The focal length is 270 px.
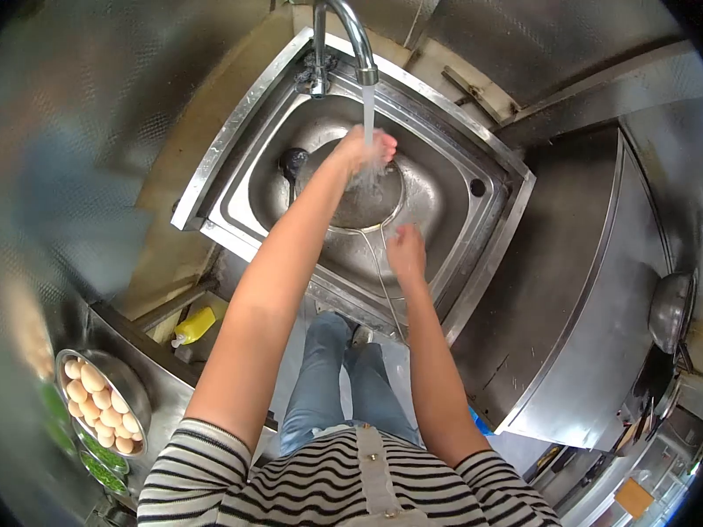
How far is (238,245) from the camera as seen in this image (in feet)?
1.54

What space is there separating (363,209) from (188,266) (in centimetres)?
74.6

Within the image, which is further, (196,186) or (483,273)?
(483,273)

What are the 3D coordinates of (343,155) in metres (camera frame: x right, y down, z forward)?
(-0.009, -0.139, 0.328)

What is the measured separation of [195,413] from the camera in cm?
17.0

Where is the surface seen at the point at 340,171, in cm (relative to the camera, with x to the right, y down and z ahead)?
(-1.3, -11.7, 33.2)

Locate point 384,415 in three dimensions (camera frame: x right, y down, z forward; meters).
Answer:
(0.081, 0.364, 0.570)

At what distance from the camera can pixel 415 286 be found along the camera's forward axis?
1.314ft

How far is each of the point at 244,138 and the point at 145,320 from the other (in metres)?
0.53

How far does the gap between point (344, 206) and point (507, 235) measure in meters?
0.32

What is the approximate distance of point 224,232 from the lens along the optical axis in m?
0.47

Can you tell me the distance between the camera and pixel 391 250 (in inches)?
18.00

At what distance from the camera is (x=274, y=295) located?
268 mm

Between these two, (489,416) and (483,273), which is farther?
(483,273)

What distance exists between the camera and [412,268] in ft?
1.36

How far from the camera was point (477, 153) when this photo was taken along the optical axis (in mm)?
499

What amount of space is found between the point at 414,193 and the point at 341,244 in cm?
22.8

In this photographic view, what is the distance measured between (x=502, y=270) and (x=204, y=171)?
0.60 meters

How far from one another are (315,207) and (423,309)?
215 mm

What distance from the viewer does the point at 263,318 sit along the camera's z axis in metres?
0.26
